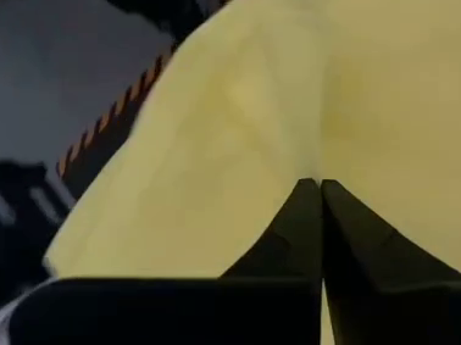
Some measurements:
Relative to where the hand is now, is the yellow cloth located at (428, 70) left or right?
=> right
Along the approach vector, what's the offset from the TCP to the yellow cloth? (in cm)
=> 6.0
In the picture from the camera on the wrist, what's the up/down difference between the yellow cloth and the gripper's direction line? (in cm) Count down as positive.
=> -2.2
